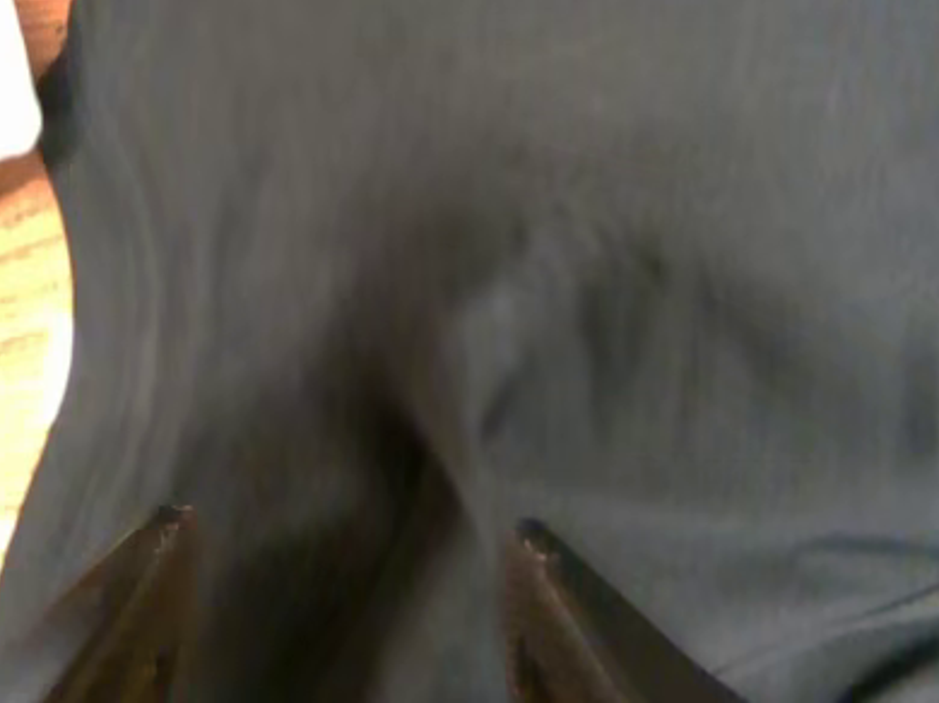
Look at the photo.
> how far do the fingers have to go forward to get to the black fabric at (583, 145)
128mm.
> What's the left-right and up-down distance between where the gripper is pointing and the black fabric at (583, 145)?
Right: 61mm, up: 12mm.
